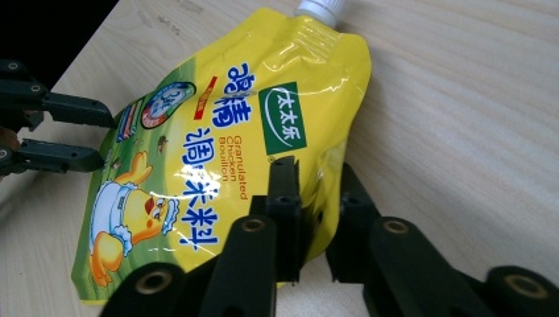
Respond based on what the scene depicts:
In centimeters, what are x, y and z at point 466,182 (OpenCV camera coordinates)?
(7.0, 0.9, 10.6)

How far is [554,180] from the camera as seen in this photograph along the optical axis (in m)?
0.094

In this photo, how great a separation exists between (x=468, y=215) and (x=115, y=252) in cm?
17.0

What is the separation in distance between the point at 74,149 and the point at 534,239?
227mm

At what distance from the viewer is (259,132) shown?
0.136 metres

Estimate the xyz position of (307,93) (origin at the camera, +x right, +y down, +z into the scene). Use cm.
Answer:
(1.3, -3.0, 13.3)

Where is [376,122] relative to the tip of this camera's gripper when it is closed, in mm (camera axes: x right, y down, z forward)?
(36, -23, 19)

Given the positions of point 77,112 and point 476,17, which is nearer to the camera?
point 476,17

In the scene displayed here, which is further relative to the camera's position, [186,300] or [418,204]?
[418,204]

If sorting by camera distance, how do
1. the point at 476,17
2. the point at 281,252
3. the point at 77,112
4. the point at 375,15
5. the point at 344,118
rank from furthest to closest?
the point at 77,112 → the point at 375,15 → the point at 476,17 → the point at 344,118 → the point at 281,252

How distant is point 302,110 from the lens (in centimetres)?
13.2

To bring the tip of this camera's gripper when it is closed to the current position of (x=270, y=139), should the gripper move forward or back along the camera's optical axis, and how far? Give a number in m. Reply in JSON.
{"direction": "forward", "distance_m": 0.021}

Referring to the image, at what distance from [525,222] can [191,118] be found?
14.9cm

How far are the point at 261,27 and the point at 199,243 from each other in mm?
122

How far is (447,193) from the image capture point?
0.354 ft

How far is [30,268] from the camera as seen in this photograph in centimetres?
23.5

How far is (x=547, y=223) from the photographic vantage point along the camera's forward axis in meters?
0.091

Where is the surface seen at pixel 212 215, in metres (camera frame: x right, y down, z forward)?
(-0.031, 0.027, 0.135)

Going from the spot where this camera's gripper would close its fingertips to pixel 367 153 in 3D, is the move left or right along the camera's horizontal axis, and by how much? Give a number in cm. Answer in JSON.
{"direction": "right", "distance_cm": 3.1}

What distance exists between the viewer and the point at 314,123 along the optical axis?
115mm

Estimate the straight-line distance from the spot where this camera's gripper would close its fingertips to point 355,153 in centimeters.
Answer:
3.3

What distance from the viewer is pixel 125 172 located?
0.555 ft

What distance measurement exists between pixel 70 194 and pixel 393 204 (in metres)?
0.260

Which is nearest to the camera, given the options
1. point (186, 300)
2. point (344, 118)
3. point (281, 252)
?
point (186, 300)

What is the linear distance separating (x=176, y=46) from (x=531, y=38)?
231 mm

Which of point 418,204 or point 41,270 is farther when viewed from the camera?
point 41,270

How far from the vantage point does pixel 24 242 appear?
0.839 feet
